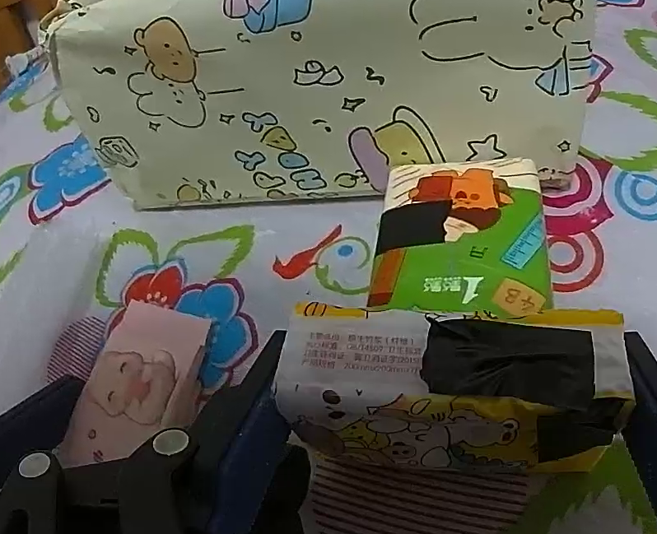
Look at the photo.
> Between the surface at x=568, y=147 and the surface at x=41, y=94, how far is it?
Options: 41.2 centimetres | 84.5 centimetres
41.2 centimetres
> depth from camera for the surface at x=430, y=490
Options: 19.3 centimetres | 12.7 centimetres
12.7 centimetres
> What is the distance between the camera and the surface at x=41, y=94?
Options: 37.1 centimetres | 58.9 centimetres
37.1 centimetres
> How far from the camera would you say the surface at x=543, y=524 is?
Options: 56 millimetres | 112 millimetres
112 millimetres
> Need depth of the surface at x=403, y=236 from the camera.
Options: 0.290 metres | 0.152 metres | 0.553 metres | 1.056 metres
0.152 metres
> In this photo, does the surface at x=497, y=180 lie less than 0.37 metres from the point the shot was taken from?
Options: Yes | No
Yes
